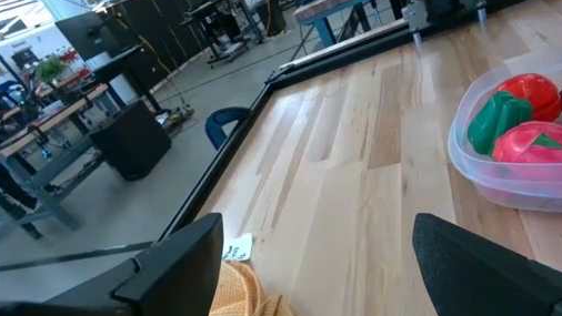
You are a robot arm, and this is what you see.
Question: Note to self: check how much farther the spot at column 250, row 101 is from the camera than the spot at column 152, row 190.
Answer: The gap is 0.58 meters.

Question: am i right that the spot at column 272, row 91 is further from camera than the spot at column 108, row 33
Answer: no

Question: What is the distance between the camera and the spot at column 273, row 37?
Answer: Close to 5.30 meters.

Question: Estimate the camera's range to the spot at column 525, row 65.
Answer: Roughly 0.39 meters.

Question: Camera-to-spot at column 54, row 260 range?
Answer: I'd say 2.69 meters.

